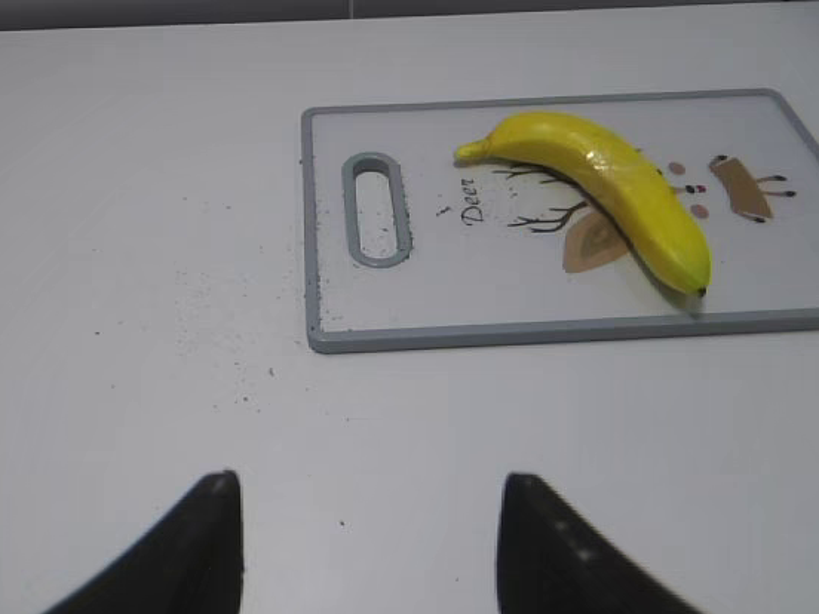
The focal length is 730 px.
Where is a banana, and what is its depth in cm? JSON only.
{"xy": [612, 171], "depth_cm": 44.9}
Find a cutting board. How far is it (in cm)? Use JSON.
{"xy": [433, 252], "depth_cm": 45.6}
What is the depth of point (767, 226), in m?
0.46
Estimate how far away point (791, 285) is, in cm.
42.8
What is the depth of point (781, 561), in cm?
33.1
